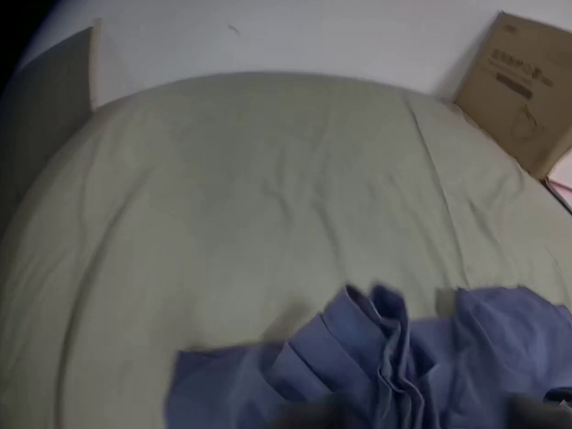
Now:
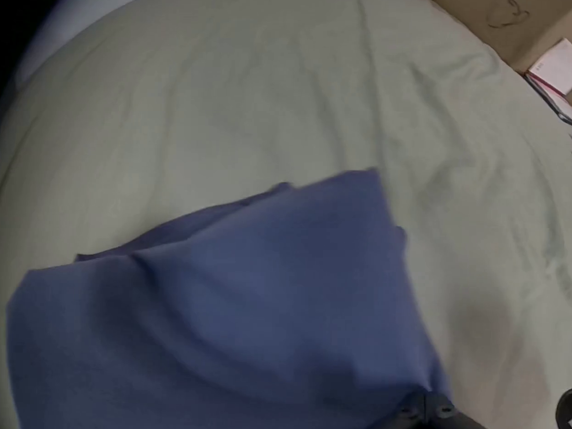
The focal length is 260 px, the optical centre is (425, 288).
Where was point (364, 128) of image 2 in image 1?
[452, 257]
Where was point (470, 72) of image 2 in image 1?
[505, 195]
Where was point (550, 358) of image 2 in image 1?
hidden
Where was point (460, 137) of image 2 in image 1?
[505, 257]
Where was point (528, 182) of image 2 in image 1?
[549, 282]
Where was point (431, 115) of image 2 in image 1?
[487, 243]
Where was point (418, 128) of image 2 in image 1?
[481, 255]
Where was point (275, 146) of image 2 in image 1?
[408, 268]
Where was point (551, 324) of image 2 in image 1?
hidden
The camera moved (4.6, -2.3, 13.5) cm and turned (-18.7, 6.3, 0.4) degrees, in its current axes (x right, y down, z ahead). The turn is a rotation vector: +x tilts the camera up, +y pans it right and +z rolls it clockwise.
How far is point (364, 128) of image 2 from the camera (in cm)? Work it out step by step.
In image 1: (452, 257)
Lens distortion: too large to triangulate
Estimated depth ≈ 17.2 cm
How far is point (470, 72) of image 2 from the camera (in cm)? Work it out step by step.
In image 1: (505, 195)
Lens distortion: too large to triangulate
Estimated depth ≈ 30.9 cm
